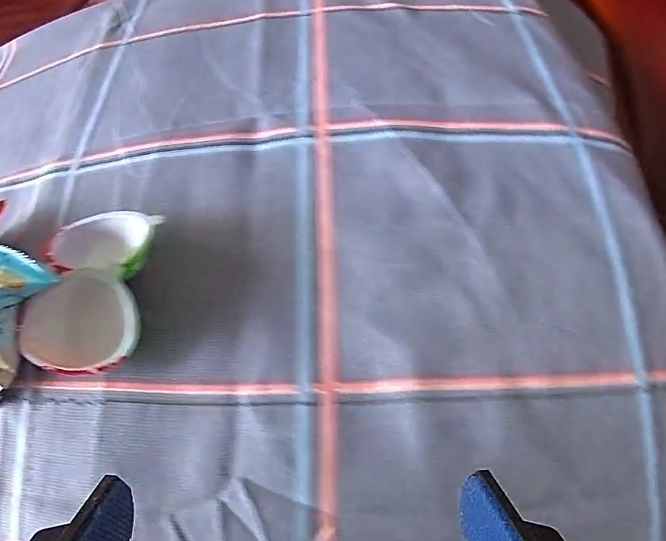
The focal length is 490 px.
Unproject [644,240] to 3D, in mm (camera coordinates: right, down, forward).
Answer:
(182, -25, 244)

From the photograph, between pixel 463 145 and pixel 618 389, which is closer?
pixel 618 389

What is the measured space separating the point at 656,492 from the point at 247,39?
0.41 metres

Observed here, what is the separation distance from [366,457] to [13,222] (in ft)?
0.94

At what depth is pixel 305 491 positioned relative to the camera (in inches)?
7.87

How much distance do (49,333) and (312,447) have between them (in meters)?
0.15

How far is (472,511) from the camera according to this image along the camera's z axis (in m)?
0.10

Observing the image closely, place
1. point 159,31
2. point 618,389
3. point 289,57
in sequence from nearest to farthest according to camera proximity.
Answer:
point 618,389, point 289,57, point 159,31

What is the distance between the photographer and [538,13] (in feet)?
1.16

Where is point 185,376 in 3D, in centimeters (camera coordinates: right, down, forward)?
(-7.4, 5.2, 23.1)

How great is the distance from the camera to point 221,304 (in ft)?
0.81

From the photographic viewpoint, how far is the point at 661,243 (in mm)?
243

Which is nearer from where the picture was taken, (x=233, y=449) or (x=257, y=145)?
(x=233, y=449)

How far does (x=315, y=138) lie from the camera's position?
0.967 ft

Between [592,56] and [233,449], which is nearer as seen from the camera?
[233,449]

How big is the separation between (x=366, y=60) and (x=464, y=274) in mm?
181

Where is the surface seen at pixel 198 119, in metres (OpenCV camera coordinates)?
(-0.089, -0.106, 0.314)

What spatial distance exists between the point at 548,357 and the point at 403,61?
0.735ft

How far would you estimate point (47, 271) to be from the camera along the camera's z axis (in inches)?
8.38

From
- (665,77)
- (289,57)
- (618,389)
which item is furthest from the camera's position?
(665,77)

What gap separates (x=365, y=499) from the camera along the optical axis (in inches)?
7.72

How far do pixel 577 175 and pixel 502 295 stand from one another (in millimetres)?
100

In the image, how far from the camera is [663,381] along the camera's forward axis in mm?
207
